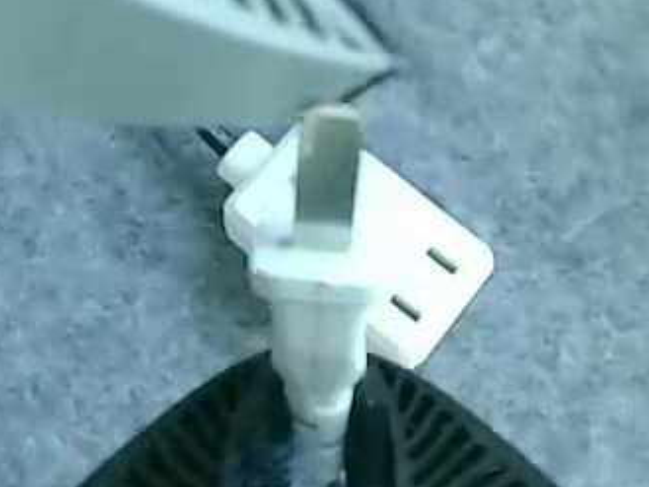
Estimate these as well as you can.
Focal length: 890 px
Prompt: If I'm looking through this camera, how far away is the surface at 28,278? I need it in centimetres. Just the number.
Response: 18.3

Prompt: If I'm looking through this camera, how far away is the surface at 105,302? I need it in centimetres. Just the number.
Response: 18.3

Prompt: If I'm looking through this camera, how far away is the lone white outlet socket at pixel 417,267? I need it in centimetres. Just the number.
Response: 17.1

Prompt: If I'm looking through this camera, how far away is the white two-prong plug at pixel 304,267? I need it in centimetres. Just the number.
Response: 9.9

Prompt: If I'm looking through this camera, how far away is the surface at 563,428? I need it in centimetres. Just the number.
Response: 18.3

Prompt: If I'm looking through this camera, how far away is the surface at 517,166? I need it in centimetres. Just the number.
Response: 19.5

